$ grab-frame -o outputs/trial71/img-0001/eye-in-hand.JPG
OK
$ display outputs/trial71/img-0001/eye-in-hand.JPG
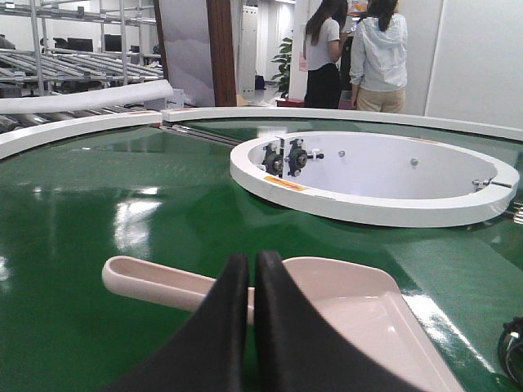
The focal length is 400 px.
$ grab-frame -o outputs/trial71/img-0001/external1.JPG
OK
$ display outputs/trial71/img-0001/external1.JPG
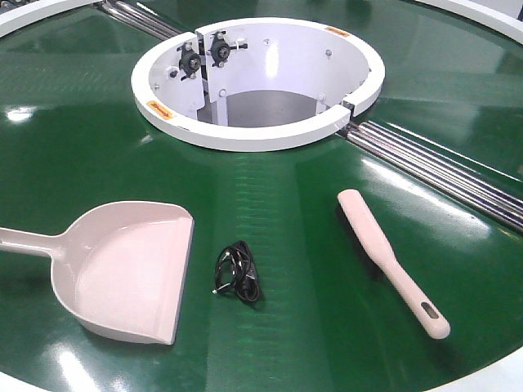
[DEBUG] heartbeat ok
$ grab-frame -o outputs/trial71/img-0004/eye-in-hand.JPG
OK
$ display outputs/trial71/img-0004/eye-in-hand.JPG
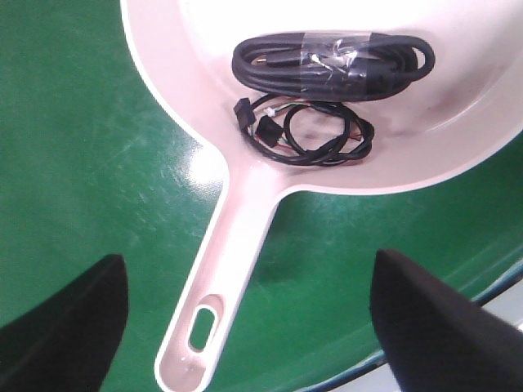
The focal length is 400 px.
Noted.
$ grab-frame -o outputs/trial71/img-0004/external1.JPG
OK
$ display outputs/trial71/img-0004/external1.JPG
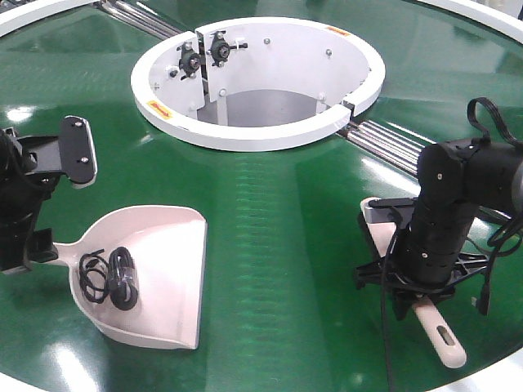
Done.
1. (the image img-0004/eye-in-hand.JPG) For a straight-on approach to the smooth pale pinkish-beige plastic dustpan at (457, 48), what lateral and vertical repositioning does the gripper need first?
Needs 0.113 m to the right and 0.057 m up to point at the smooth pale pinkish-beige plastic dustpan at (457, 48).
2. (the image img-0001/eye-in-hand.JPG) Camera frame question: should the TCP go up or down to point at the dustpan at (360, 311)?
Should be down.
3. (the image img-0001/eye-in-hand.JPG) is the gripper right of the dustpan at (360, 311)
no
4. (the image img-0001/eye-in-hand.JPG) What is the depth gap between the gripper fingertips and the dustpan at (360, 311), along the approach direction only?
The dustpan at (360, 311) is 0.227 m ahead.
